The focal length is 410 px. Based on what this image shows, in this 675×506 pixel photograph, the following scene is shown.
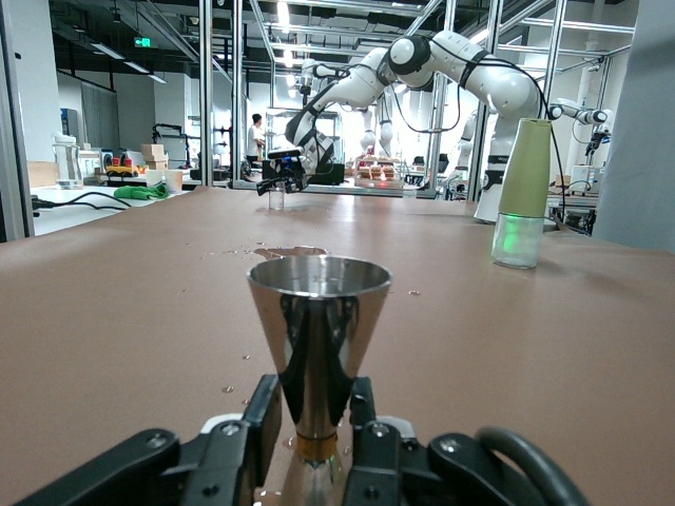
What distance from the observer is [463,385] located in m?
0.296

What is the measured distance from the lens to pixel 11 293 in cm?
41.9

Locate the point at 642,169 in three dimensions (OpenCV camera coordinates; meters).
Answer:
(1.224, -0.358, 1.640)

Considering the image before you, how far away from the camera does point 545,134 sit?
2.029 feet

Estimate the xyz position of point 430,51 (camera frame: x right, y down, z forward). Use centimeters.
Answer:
(24.0, -55.1, 108.2)

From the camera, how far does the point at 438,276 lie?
581 mm

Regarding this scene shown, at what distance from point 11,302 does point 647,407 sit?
0.551 m

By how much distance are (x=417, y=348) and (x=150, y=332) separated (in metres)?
0.230

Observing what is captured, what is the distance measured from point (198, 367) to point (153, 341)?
6.3 cm

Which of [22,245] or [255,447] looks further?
[22,245]

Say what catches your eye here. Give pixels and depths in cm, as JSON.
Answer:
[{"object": "steel jigger", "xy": [319, 337], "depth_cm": 11.4}]

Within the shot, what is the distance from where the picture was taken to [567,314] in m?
0.455

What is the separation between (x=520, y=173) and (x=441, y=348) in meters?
0.401

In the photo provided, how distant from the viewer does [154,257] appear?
589 mm

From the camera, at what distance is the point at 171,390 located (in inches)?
10.50

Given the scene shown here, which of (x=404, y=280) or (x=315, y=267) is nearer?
(x=315, y=267)

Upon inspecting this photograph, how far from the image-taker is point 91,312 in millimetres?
383

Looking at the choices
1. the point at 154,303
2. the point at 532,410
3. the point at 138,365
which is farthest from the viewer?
the point at 154,303
